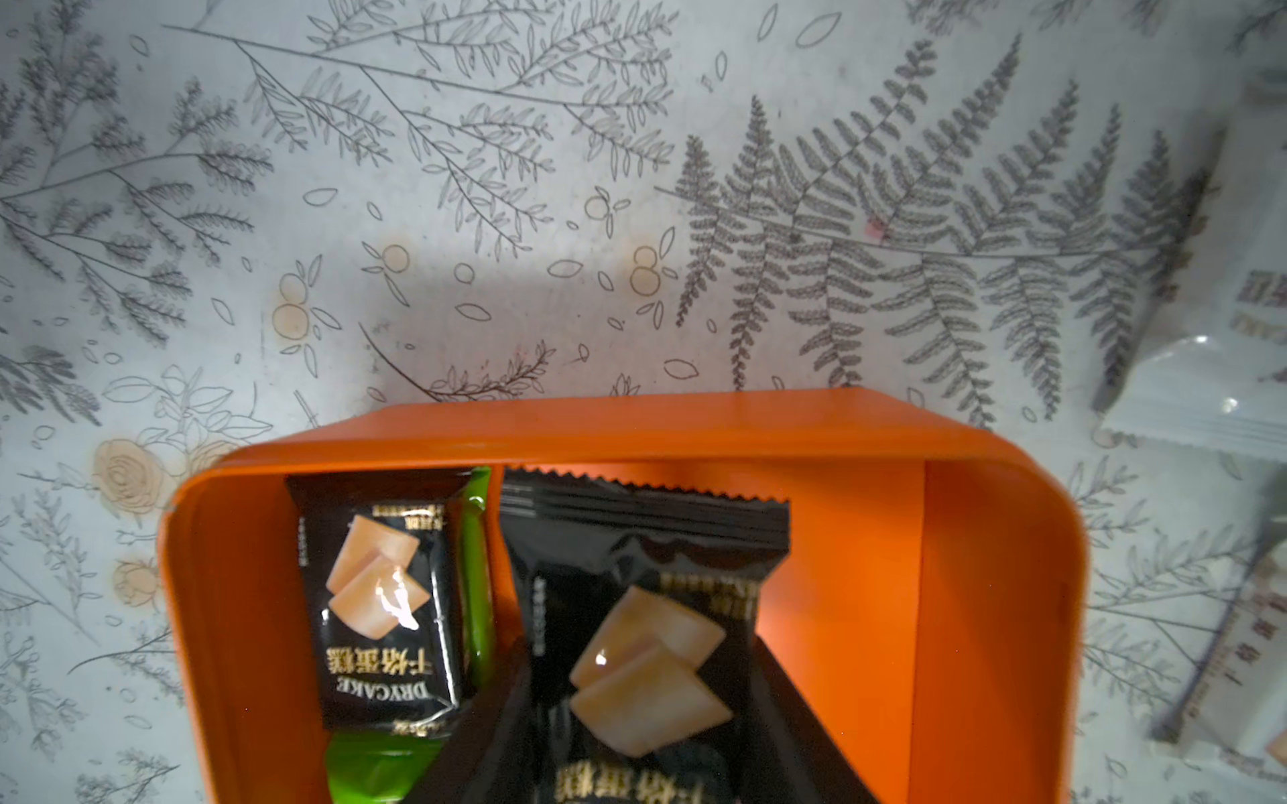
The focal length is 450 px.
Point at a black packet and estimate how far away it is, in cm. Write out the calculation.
Location: (391, 682)
Edges: (306, 608), (461, 602)
Size in pixels = √((461 - 306)² + (608 - 602)²) = 155 px
Physical size ≈ 4.3 cm
Depth = focal length × physical size / size in pixels = 450 × 4.3 / 155 = 12.5 cm
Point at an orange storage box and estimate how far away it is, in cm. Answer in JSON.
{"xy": [922, 601], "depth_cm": 13.7}
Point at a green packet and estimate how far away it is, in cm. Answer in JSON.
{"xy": [377, 763], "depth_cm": 13.1}
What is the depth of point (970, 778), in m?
0.116
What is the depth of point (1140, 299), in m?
0.123
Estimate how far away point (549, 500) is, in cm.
8.2
